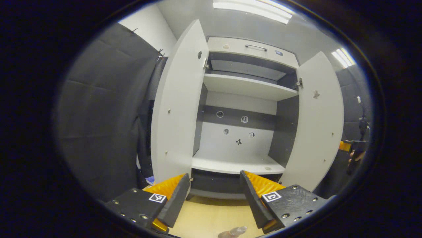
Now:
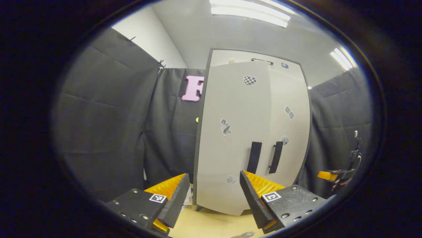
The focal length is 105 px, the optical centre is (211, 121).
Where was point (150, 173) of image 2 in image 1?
[143, 160]
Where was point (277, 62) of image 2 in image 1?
[271, 49]
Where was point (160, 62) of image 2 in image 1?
[159, 51]
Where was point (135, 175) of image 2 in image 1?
[128, 160]
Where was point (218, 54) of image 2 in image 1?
[213, 41]
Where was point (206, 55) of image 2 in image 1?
hidden
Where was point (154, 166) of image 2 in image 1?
[147, 151]
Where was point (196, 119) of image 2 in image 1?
hidden
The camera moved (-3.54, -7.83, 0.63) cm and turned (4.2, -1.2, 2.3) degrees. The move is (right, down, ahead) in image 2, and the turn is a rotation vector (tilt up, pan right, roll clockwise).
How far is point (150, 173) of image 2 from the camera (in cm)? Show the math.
Same point in image 1: (143, 160)
Lens distortion: too large to triangulate
Depth by eye ≈ 83.2 cm
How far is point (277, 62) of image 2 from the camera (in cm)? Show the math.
Same point in image 1: (271, 49)
Lens distortion: too large to triangulate
Depth by eye ≈ 39.8 cm
